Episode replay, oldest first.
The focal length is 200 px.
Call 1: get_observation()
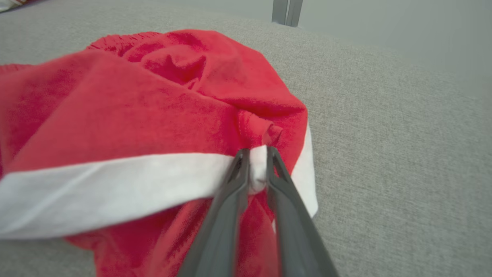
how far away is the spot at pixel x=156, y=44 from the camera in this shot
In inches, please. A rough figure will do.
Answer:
5 inches
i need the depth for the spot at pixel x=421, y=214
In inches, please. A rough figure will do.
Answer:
5 inches
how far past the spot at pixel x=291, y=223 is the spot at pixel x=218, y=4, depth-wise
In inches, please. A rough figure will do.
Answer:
20 inches
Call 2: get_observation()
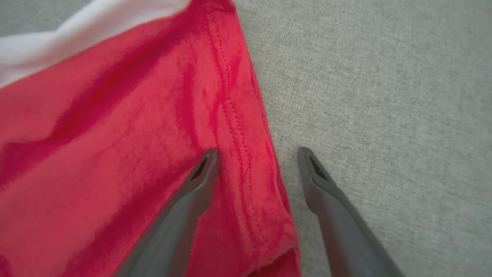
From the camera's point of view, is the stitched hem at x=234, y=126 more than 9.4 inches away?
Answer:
no
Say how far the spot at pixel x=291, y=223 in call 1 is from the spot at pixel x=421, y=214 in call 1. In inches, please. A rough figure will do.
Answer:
4 inches
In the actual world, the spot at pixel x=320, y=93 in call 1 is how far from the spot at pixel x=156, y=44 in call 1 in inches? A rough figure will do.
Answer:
5 inches
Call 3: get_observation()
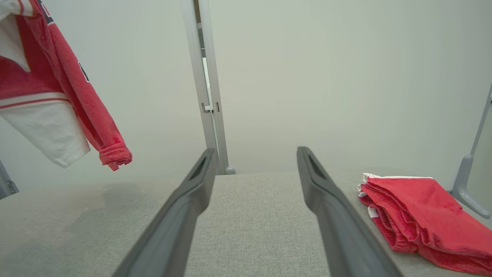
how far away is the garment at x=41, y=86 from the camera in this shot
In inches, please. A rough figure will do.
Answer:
11 inches
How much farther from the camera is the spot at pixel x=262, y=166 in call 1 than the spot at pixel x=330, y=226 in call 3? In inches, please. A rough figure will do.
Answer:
1 inch
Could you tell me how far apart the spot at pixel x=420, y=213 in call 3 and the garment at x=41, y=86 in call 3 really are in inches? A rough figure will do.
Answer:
22 inches
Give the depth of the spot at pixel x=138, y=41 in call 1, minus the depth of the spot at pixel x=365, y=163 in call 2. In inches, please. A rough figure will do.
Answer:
2 inches
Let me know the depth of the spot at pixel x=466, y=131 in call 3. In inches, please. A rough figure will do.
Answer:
27 inches
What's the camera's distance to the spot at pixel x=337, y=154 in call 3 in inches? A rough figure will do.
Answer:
30 inches
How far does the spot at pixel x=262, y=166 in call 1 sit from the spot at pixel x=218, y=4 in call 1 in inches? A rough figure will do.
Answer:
25 inches
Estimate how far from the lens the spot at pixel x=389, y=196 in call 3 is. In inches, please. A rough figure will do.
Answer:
11 inches
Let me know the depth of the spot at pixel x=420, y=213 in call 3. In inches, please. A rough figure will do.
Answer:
10 inches
